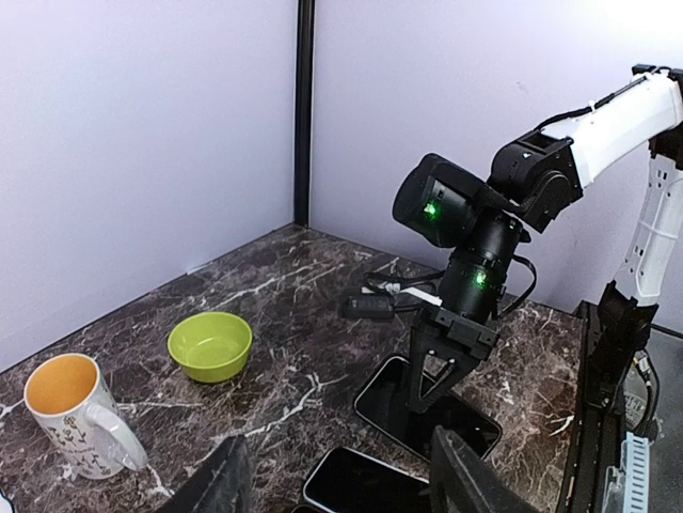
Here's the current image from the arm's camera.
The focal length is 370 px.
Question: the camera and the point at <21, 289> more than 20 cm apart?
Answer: Yes.

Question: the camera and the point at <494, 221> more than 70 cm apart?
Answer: No.

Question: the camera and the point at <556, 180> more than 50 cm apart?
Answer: No.

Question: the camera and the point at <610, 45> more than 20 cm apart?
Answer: Yes.

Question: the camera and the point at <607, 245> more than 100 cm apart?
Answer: No.

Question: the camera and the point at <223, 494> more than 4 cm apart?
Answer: Yes.

